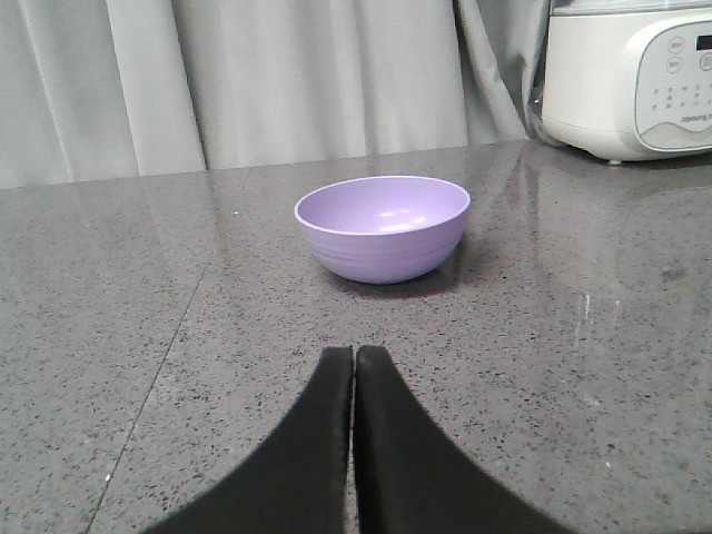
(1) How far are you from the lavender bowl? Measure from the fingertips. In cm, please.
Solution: 24.9
